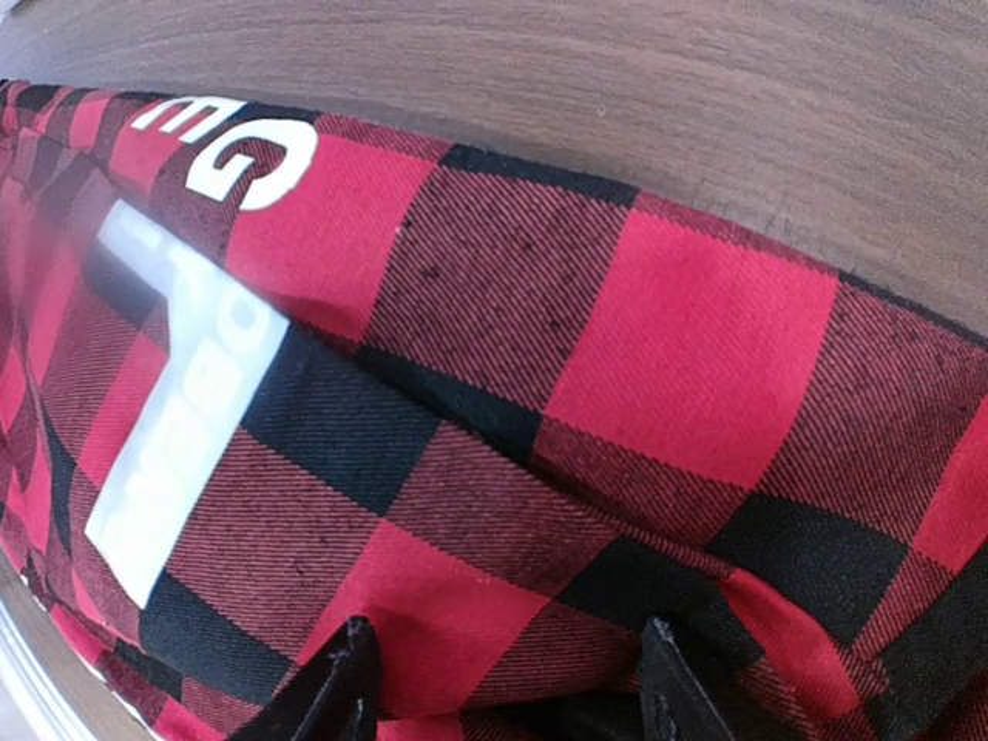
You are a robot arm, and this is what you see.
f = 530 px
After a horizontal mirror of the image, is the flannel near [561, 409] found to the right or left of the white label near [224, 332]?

Left.

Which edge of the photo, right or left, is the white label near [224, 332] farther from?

Right.

